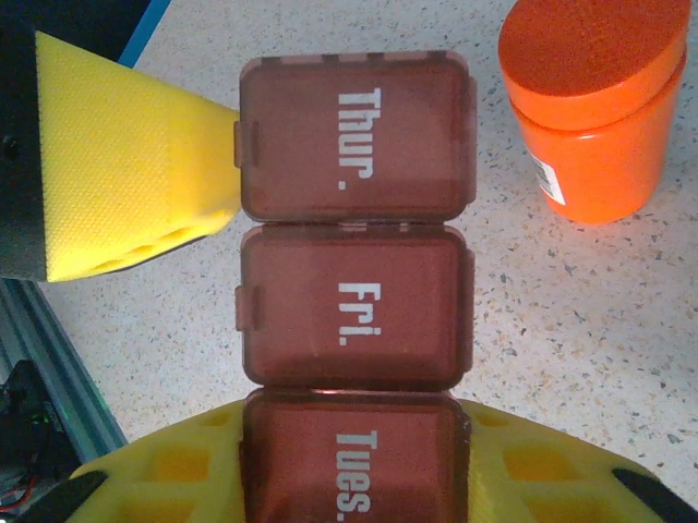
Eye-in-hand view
Which side of the image is free of the orange pill bottle at (594,120), right or left? Left
Would a gripper nudging the orange pill bottle at (594,120) straight to the image's closest side edge push it right or left? Right
